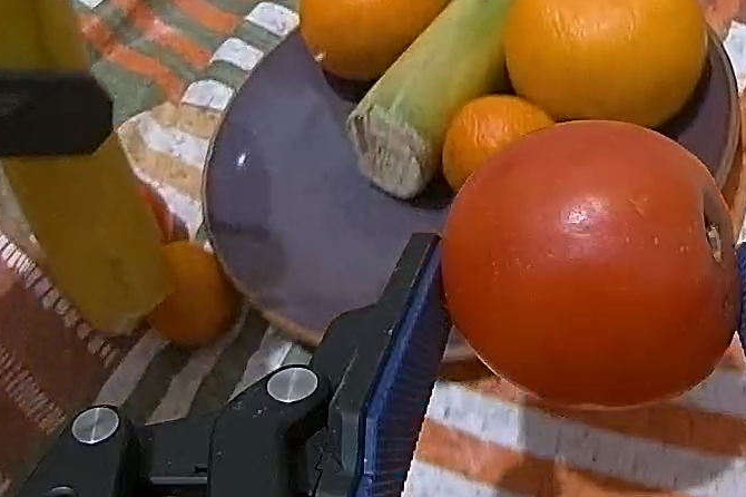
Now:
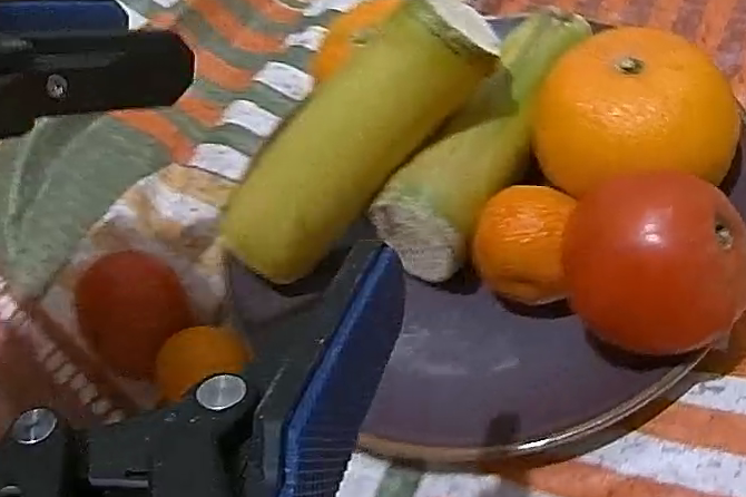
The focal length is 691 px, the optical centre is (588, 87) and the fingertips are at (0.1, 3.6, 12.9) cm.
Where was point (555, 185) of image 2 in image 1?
[523, 95]
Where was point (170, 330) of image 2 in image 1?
[155, 250]
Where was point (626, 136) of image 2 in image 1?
[592, 43]
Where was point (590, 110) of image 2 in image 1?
[558, 21]
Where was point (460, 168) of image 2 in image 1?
[433, 79]
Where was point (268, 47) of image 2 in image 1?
out of view
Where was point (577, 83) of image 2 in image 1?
out of view
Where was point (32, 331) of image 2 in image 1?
[21, 262]
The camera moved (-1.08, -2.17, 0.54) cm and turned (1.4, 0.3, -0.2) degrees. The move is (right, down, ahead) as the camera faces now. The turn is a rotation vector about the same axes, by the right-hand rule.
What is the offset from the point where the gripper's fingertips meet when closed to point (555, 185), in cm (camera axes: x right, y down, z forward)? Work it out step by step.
Same point in image 1: (523, 95)
Lens distortion: small
Without the rotation = (523, 95) rotated by (-1.4, -0.3, 0.2) degrees = (519, 112)
Parallax in y = 112 - 185 = -73 px
Pixels from centre = 112 - 87 = 25 px
Depth = (focal length * move down - pixels from centre * move ahead) / parallax = (691 * (-2.17) - 25 * 0.54) / (-73) = (-1499.47 - 13.5) / (-73) = -1512.97 / (-73) = 20.7 cm
Right of the camera = (x - centre x) * depth / focal length = (555 - 588) * 20.7 / 691 = -1.0 cm
Down from the camera = (y - centre y) * depth / focal length = (185 - 87) * 20.7 / 691 = 2.9 cm
Offset = (right, down, depth) - fingertips = (-1.0, 2.9, 20.7) - (0.1, 3.6, 12.9) = (-1.1, -0.7, 7.8) cm
Between the fingers? no
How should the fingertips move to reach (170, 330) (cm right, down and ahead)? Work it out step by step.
Same point in image 1: (155, 250)
Lens distortion: too large to triangulate
Estimated depth ~ 18.7 cm
Right of the camera ~ -13.8 cm
Down from the camera ~ 8.0 cm
Offset = (right, down, depth) - fingertips = (-13.8, 8.0, 18.7) - (0.1, 3.6, 12.9) = (-13.9, 4.4, 5.8) cm
Between the fingers? no
